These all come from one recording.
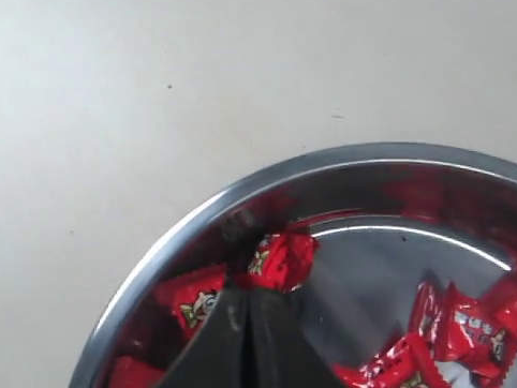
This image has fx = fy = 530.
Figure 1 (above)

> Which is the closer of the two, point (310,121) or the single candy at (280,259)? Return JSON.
{"result": "single candy at (280,259)"}
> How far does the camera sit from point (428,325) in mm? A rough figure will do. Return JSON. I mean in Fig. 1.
{"result_mm": 200}
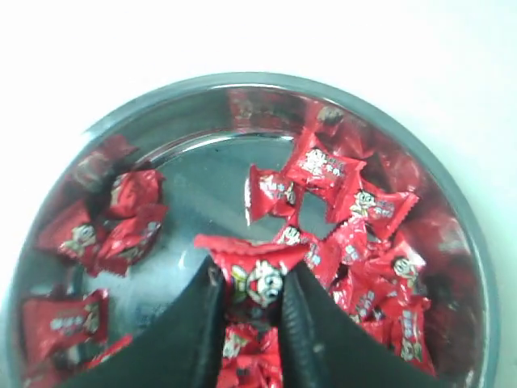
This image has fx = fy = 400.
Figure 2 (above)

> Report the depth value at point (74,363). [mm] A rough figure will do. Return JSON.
{"result_mm": 195}
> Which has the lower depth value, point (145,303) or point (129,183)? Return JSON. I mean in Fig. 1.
{"result": "point (145,303)"}
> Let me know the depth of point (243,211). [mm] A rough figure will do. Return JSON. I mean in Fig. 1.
{"result_mm": 192}
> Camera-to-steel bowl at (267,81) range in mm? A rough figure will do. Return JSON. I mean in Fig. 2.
{"result_mm": 198}
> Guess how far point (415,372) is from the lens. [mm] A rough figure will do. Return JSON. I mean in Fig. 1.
{"result_mm": 189}
